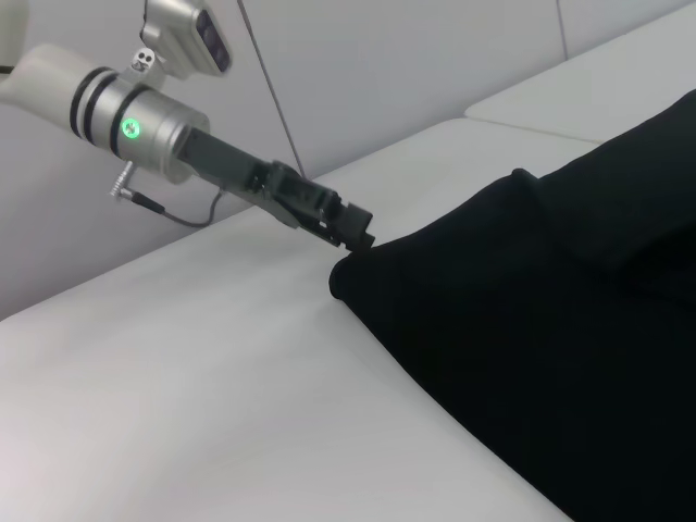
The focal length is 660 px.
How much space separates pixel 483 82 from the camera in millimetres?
866

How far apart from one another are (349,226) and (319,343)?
90 millimetres

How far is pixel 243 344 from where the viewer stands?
501 mm

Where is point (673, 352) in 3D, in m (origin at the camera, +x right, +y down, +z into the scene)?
(0.167, 0.047, 0.349)

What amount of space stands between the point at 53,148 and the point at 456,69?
0.486 m

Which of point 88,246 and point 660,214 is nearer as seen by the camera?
point 660,214

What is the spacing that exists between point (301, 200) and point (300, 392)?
136mm

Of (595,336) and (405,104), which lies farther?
(405,104)

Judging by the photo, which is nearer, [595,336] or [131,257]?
[595,336]

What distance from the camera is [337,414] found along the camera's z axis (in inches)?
15.42

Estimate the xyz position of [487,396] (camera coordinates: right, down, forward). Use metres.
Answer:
(0.073, 0.074, 0.364)

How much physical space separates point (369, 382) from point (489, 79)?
581 millimetres

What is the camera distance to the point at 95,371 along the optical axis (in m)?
0.538

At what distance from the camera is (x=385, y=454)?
1.148 feet

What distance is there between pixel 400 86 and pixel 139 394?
51.0 centimetres

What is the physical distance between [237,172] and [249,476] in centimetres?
20.7

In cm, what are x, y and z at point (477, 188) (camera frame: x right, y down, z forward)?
(11.6, -6.9, 61.9)

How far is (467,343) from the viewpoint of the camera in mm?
411

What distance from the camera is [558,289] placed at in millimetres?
431

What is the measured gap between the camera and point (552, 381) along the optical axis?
35.8 cm

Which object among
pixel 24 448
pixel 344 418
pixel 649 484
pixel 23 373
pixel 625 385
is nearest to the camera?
pixel 649 484

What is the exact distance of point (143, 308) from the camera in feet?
2.028

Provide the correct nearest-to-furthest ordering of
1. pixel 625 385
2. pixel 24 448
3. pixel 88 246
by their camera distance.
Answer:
pixel 625 385 → pixel 24 448 → pixel 88 246
